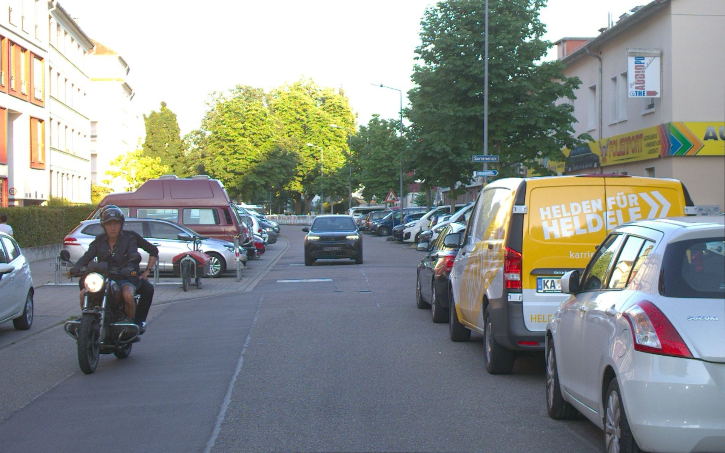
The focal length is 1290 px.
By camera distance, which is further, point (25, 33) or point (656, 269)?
point (25, 33)

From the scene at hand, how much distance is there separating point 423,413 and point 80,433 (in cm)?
258

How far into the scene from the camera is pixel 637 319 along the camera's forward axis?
274 inches

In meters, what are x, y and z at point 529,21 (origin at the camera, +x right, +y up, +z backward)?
(5.43, 6.35, -41.32)

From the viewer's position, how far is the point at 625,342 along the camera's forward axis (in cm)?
716

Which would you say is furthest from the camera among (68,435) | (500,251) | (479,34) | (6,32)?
(6,32)

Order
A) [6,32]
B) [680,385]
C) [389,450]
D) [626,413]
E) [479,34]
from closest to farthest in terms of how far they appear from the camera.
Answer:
[680,385] < [626,413] < [389,450] < [479,34] < [6,32]

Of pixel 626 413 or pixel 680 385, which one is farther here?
pixel 626 413

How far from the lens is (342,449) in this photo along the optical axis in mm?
8260

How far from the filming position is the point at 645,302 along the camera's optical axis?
277 inches

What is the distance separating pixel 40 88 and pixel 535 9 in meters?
35.7

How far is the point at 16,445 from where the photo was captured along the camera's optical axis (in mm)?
8722

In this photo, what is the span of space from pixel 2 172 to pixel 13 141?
9.41 ft

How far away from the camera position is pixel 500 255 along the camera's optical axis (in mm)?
12027

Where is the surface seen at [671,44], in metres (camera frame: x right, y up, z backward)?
(9.82, 5.57, -40.80)

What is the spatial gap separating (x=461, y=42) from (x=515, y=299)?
30.8 metres

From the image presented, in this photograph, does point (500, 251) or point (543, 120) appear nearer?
point (500, 251)

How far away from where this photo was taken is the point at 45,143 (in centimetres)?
7084

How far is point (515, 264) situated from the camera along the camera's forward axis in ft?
37.7

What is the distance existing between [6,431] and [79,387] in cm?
231

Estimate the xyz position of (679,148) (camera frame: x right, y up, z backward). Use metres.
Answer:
(9.79, 2.23, -39.68)

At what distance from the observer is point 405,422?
9553 millimetres

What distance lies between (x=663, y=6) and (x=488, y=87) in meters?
6.01
